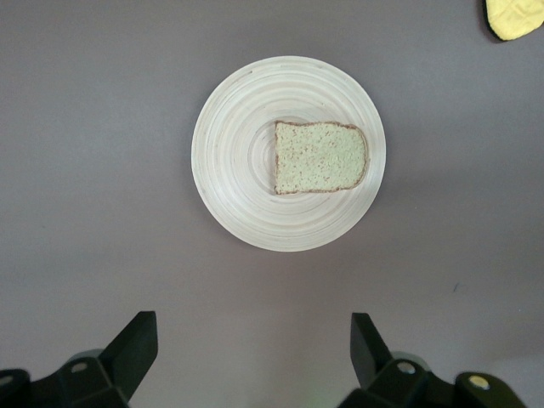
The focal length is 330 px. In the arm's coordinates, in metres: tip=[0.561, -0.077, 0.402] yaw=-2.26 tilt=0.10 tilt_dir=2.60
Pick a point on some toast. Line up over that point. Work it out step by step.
Toast: at (320, 158)
Spot straight below the gripper: (264, 200)
Offset right in the image: about 0.090 m
Offset up in the image: about 0.068 m
Image right, in the arm's axes = (cos(yaw), sin(yaw)) = (cos(-2.26), sin(-2.26)) = (-0.636, -0.772)
Image up, in the arm's axes = (-sin(yaw), cos(yaw)) = (0.772, -0.636)
Move = offset right * image right + offset up * image up = 0.090 * (-0.636, -0.772) + 0.068 * (0.772, -0.636) = (-0.005, -0.113) m
New position = tip + move = (0.561, -0.077) + (-0.005, -0.113) = (0.556, -0.190) m
Distance to move = sqrt((-0.005)^2 + (-0.113)^2) = 0.113 m
Lined up before the move (within 0.02 m)? 0.113 >= 0.02, so no
